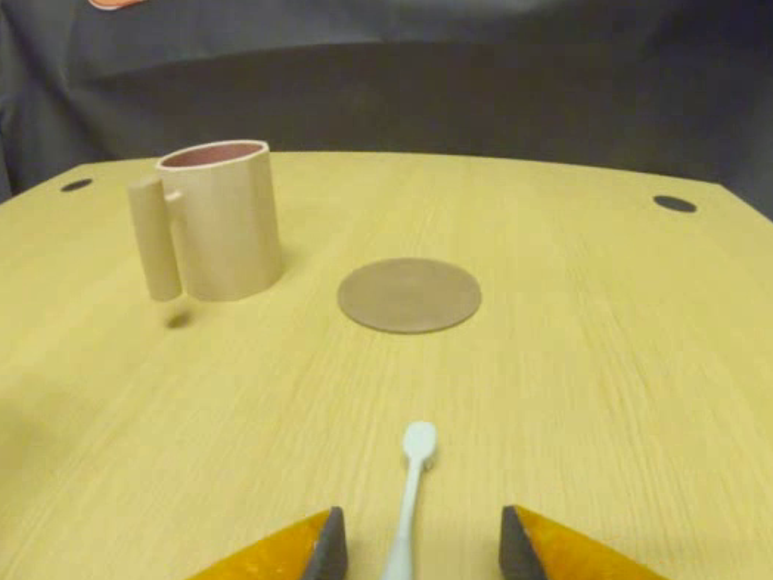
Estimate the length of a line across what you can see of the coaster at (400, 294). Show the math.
Real size ≈ 9.6 cm
Edges: (338, 295), (480, 295)
Size in pixels = 480 - 338 = 142 px
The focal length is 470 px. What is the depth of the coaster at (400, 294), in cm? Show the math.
Depth = focal length × real size / size in pixels = 470 × 9.6 / 142 = 31.8 cm
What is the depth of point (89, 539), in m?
0.136
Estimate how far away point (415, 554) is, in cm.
15.4
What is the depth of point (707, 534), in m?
0.148
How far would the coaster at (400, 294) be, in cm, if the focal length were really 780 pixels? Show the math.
Depth = focal length × real size / size in pixels = 780 × 9.6 / 142 = 52.7 cm
